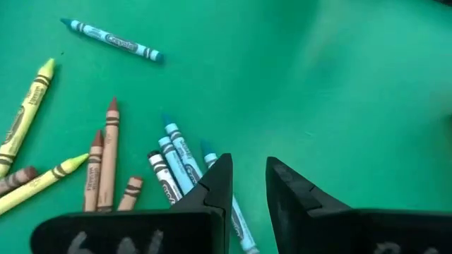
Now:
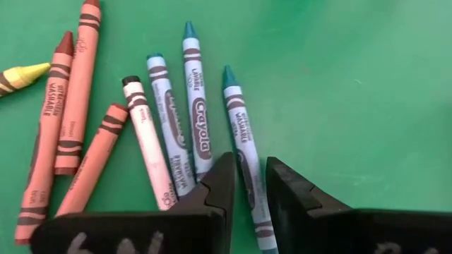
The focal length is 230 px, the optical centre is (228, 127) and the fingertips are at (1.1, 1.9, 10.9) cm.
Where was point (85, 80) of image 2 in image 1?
[112, 162]
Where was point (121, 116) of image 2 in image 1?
[138, 184]
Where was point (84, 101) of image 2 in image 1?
[112, 177]
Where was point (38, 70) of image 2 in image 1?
[82, 158]
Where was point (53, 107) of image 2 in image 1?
[92, 184]
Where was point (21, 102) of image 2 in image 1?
[69, 184]
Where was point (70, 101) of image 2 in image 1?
[103, 177]
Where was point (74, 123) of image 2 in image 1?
[106, 193]
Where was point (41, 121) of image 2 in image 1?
[85, 195]
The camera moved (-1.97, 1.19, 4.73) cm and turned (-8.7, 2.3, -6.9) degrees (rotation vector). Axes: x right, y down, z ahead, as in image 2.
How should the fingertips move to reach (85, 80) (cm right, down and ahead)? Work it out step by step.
Same point in image 1: (112, 162)
Lens distortion: small
Corrected for the turn = (112, 162) rotated by (8.7, -2.3, 6.9) degrees = (100, 112)
Shift in y = 112 − 80 = 32 px
Pixels from centre = 112 − 127 = -15 px
Depth = (focal length × move down − pixels from centre × move ahead) / shift = (230 × 1.19 − (-15) × 4.73) / 32 = (273.7 − (-70.95)) / 32 = 344.65 / 32 = 10.8 cm
Right of the camera = (x − centre x) × depth / focal length = (85 − 228) × 10.8 / 230 = -6.7 cm
Down from the camera = (y − centre y) × depth / focal length = (80 − 127) × 10.8 / 230 = -2.2 cm
Offset = (right, down, depth) − fingertips = (-6.7, -2.2, 10.8) − (1.1, 1.9, 10.9) = (-7.8, -4.1, -0.1) cm
Is that point where the fingertips would close? no
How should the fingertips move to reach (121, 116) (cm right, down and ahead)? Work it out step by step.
Same point in image 1: (138, 184)
Lens distortion: small
Corrected for the turn = (138, 184) rotated by (8.7, -2.3, 6.9) degrees = (125, 137)
Shift in y = 137 − 116 = 21 px
Pixels from centre = 137 − 127 = 10 px
Depth = (focal length × move down − pixels from centre × move ahead) / shift = (230 × 1.19 − 10 × 4.73) / 21 = (273.7 − 47.3) / 21 = 226.4 / 21 = 10.8 cm
Right of the camera = (x − centre x) × depth / focal length = (121 − 228) × 10.8 / 230 = -5.0 cm
Down from the camera = (y − centre y) × depth / focal length = (116 − 127) × 10.8 / 230 = -0.5 cm
Offset = (right, down, depth) − fingertips = (-5.0, -0.5, 10.8) − (1.1, 1.9, 10.9) = (-6.1, -2.4, -0.1) cm
Is that point where the fingertips would close? no
